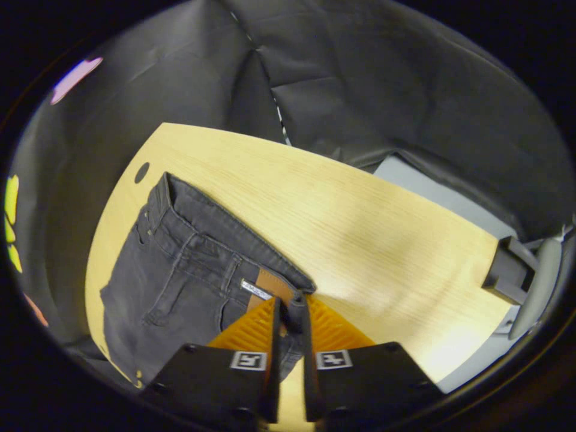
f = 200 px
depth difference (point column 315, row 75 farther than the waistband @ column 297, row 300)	0.379 m
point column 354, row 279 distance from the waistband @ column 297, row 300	0.048 m
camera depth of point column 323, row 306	0.119 m
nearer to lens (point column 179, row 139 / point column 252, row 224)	Point column 252, row 224
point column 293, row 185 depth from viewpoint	0.185 m
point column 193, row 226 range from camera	0.184 m
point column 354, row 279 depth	0.137 m
